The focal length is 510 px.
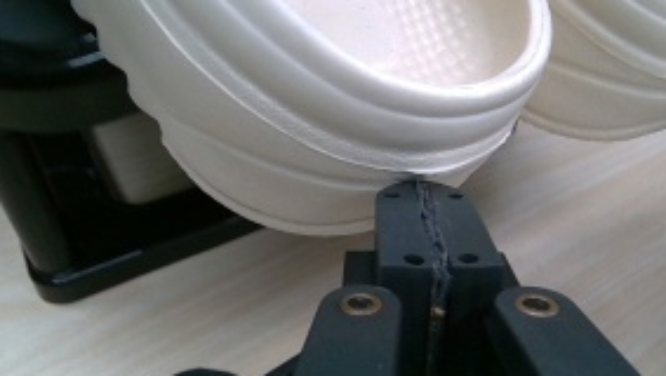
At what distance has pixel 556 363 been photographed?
58 mm

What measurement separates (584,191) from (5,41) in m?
0.267

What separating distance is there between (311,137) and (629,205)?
9.33 inches

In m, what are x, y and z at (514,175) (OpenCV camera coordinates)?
(0.103, -0.007, 0.283)

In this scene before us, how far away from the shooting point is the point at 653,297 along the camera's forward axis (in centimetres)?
22.6

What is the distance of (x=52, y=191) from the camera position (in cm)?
18.6

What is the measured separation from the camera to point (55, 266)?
203mm

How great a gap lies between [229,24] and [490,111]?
0.173ft

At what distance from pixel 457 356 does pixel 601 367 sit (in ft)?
0.082

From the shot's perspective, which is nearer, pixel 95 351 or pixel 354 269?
pixel 354 269

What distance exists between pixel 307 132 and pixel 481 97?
37 mm

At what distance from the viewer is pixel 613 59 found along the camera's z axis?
140 mm

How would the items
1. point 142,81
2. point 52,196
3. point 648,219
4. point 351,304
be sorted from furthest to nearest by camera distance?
point 648,219 > point 52,196 > point 142,81 > point 351,304

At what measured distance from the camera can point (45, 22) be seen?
0.486ft

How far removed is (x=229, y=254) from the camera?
0.232 meters

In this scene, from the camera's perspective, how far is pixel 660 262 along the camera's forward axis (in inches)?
9.53

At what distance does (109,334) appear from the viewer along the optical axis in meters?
0.202

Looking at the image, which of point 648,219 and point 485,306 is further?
point 648,219

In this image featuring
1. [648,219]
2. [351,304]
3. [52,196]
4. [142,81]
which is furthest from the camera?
[648,219]

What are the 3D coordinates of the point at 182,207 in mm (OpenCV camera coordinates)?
(-67, 9, 236)

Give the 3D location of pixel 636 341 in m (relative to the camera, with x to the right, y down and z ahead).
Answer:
(0.132, 0.067, 0.209)

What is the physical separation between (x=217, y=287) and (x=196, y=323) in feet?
0.058
